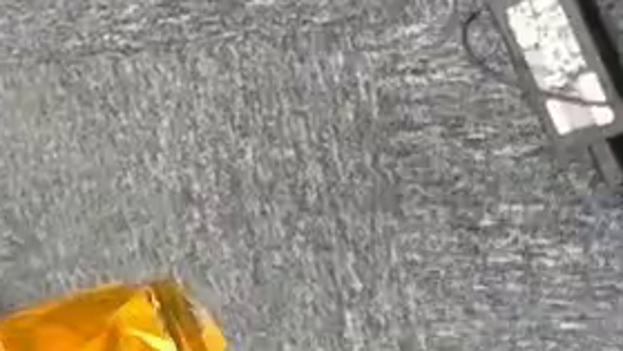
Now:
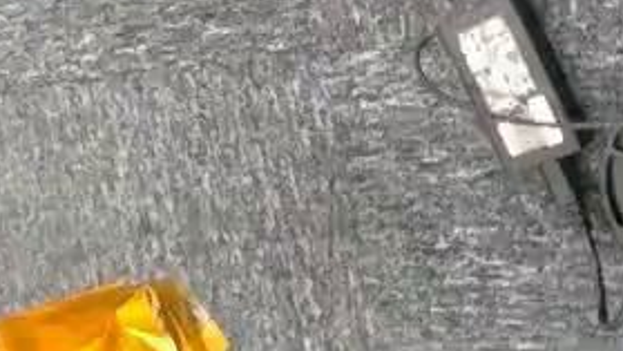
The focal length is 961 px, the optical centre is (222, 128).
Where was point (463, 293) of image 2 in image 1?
[506, 271]
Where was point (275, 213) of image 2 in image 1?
[318, 186]
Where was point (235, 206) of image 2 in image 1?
[277, 179]
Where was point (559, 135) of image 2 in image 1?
[609, 113]
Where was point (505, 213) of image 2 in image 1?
[552, 191]
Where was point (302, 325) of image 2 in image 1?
[343, 298]
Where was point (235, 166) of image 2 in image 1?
[278, 138]
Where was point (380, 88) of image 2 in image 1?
[426, 62]
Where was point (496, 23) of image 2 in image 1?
out of view
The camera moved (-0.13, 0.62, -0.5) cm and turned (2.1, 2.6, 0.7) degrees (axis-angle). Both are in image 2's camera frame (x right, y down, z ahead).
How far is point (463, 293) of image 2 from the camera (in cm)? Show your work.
Same point in image 1: (506, 271)
Lens distortion: small
Corrected for the turn = (506, 271) rotated by (-2.1, -2.6, -0.7) degrees = (463, 302)
Shift in y = 302 - 293 = 9 px, too small to triangulate
Depth ≈ 71.8 cm
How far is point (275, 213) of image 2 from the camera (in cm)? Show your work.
Same point in image 1: (318, 186)
Lens distortion: small
Corrected for the turn = (318, 186) rotated by (-2.1, -2.6, -0.7) degrees = (275, 220)
Shift in y = 220 - 213 = 7 px, too small to triangulate
Depth ≈ 80.6 cm
